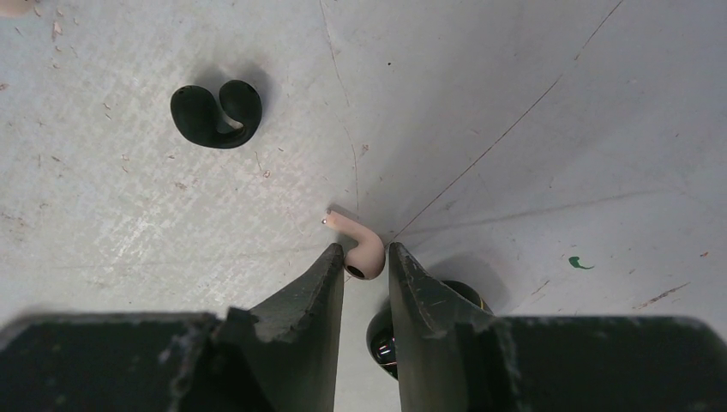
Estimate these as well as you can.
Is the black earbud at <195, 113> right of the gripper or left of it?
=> left
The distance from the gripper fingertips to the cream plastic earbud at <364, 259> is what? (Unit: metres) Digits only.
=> 0.004
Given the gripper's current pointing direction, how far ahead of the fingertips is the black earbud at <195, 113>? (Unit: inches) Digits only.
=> 0.4
